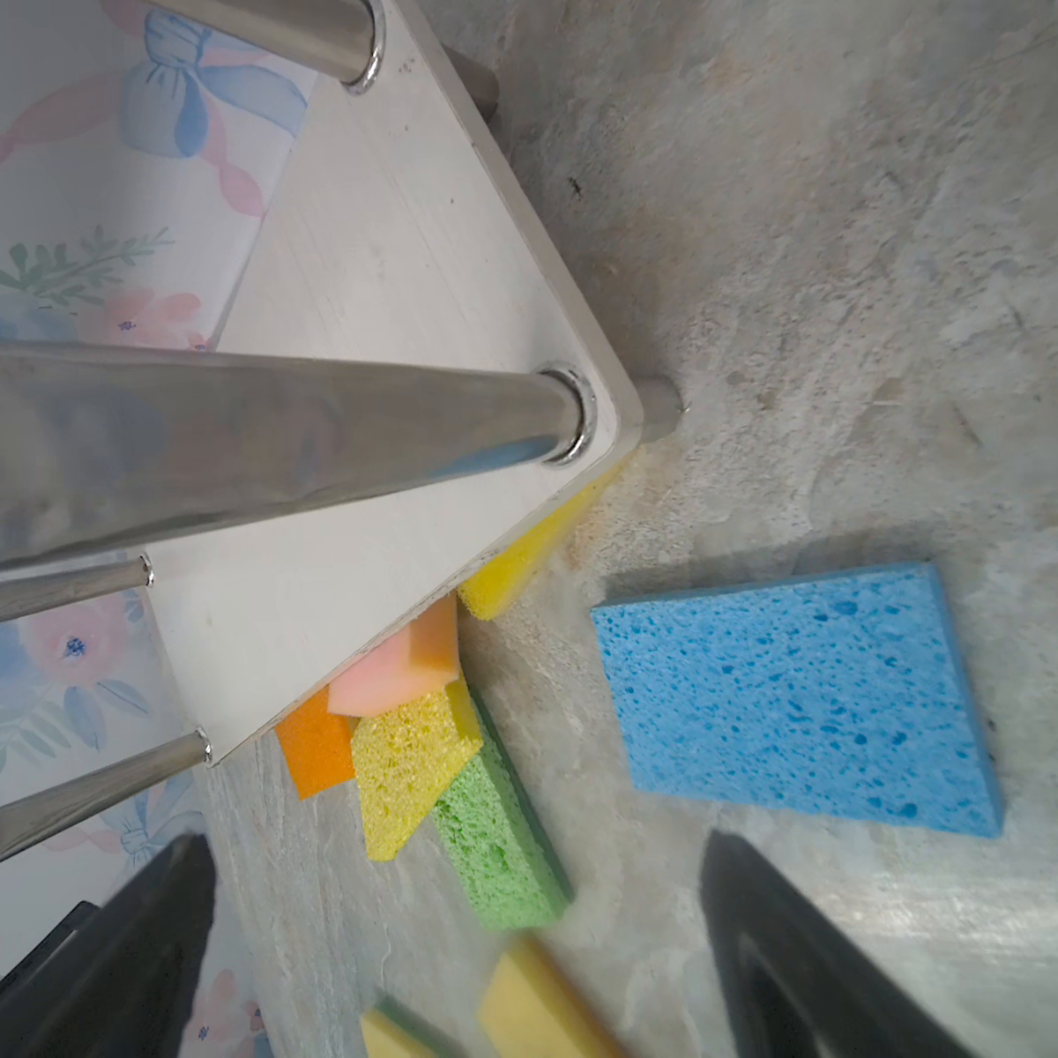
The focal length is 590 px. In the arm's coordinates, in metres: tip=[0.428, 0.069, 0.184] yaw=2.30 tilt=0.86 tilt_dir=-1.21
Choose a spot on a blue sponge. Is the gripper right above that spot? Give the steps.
Blue sponge: at (793, 696)
Where the gripper would land: (791, 622)
Gap right in the image ~ 0.002 m
Gap up in the image ~ -0.025 m
Image right, in the arm's axes = (cos(yaw), sin(yaw)) = (cos(2.30), sin(2.30)) = (-0.666, 0.746)
Image up, in the arm's axes = (-sin(yaw), cos(yaw)) = (-0.746, -0.666)
Move = gap right * image right + gap up * image up = 0.002 * (-0.666, 0.746) + (-0.025) * (-0.746, -0.666) = (0.017, 0.018) m
Target = tip + move = (0.428, 0.069) + (0.017, 0.018) = (0.445, 0.087) m
Distance to move = sqrt(0.017**2 + 0.018**2) = 0.025 m
Lined up (within 0.02 m)? 0.025 >= 0.02, so no
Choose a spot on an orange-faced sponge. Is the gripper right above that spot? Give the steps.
Orange-faced sponge: at (410, 666)
Where the gripper would land: (791, 622)
Gap right in the image ~ -0.154 m
Gap up in the image ~ -0.050 m
Image right, in the arm's axes = (cos(yaw), sin(yaw)) = (cos(2.30), sin(2.30)) = (-0.666, 0.746)
Image up, in the arm's axes = (-sin(yaw), cos(yaw)) = (-0.746, -0.666)
Move = gap right * image right + gap up * image up = -0.154 * (-0.666, 0.746) + (-0.050) * (-0.746, -0.666) = (0.140, -0.082) m
Target = tip + move = (0.428, 0.069) + (0.140, -0.082) = (0.568, -0.013) m
Distance to move = sqrt(0.140**2 + (-0.082)**2) = 0.162 m
Lined up (within 0.02 m)? 0.162 >= 0.02, so no
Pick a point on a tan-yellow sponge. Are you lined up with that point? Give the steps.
Tan-yellow sponge: at (410, 747)
Where the gripper would land: (791, 622)
Gap right in the image ~ -0.177 m
Gap up in the image ~ -0.107 m
Image right, in the arm's axes = (cos(yaw), sin(yaw)) = (cos(2.30), sin(2.30)) = (-0.666, 0.746)
Image up, in the arm's axes = (-sin(yaw), cos(yaw)) = (-0.746, -0.666)
Move = gap right * image right + gap up * image up = -0.177 * (-0.666, 0.746) + (-0.107) * (-0.746, -0.666) = (0.198, -0.061) m
Target = tip + move = (0.428, 0.069) + (0.198, -0.061) = (0.626, 0.008) m
Distance to move = sqrt(0.198**2 + (-0.061)**2) = 0.207 m
Lined up (within 0.02 m)? 0.207 >= 0.02, so no
